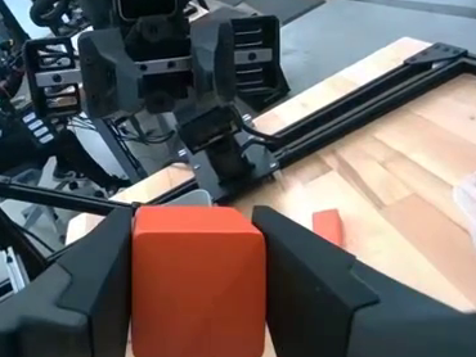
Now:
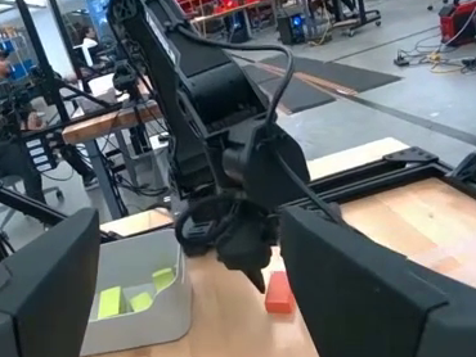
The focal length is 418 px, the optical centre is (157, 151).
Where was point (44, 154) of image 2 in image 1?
[43, 126]
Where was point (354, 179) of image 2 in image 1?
[376, 92]
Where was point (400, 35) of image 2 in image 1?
out of view
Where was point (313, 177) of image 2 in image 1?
[330, 101]
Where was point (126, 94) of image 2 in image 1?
hidden
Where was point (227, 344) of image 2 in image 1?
hidden
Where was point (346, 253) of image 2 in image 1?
on the gripper
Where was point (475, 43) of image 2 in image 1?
out of view
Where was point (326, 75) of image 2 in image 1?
out of view
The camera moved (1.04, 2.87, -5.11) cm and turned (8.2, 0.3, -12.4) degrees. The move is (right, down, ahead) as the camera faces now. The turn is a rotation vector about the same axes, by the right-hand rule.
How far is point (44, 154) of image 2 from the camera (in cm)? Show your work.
Same point in image 1: (43, 126)
Lens distortion: small
With the camera's turn undone = (43, 126) rotated by (-8.2, -0.3, 12.4) degrees = (43, 161)
Parallax in y = 161 − 154 = 7 px, too small to triangulate
Estimated depth ≈ 205.5 cm
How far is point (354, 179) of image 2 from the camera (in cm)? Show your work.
Same point in image 1: (376, 92)
Lens distortion: small
With the camera's turn undone = (376, 92) rotated by (-8.2, -0.3, 12.4) degrees = (374, 200)
Parallax in y = 200 − 179 = 21 px
Pixels from centre = 200 − 151 = 49 px
Depth = (focal length × move down − pixels from centre × move ahead) / parallax = (418 × 2.87 − 49 × (-5.11)) / 21 = (1199.66 − (-250.39)) / 21 = 1450.05 / 21 = 69.0 cm
